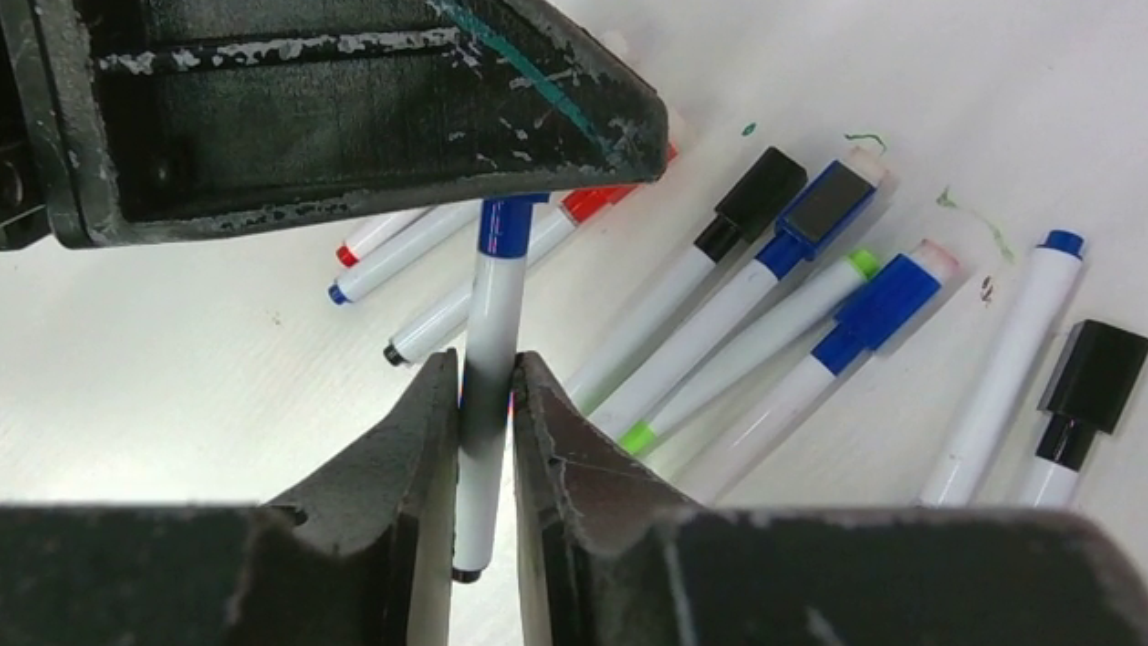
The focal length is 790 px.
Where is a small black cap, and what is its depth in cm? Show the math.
Pixel: (1106, 349)
Endpoints: (1076, 421), (1116, 329)
Span in pixels = sqrt((1116 - 1076)**2 + (421 - 329)**2) = 100 px
Physical span ~ 2.3 cm
Depth = focal length * physical span / span in pixels = 790 * 2.3 / 100 = 18.2 cm
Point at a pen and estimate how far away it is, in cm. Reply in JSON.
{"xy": [880, 307], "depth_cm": 19.3}
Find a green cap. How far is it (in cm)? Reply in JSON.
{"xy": [864, 261], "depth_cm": 19.9}
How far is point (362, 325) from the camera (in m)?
0.259
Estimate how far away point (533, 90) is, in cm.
11.5
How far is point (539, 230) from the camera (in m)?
0.235
